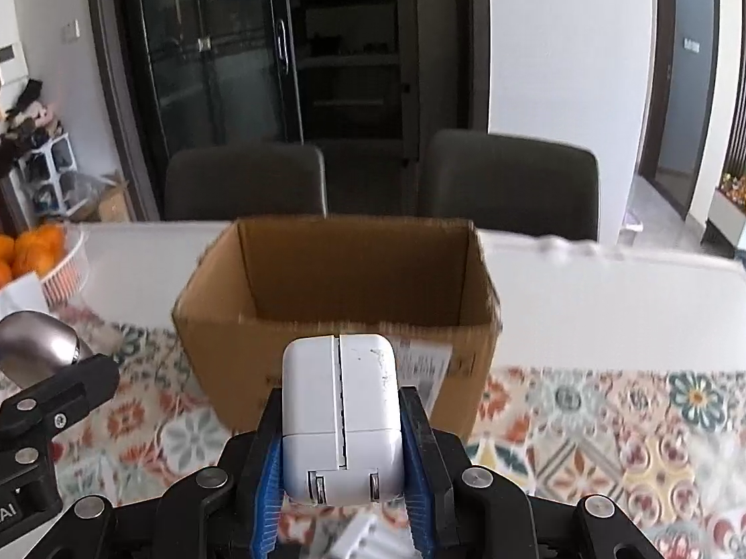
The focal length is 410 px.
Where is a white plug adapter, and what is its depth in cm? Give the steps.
Location: (342, 442)
Opposite edges: (282, 423), (400, 418)
Apparent size = √((400 - 282)² + (423 - 418)²) = 118 px
True size ≈ 2.6 cm
Distance = focal length · true size / apparent size = 410 · 2.6 / 118 = 9.0 cm
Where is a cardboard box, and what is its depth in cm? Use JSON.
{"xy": [275, 281], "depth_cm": 43.5}
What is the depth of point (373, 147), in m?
3.017
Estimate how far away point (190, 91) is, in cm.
152.7
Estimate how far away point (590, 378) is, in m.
0.393
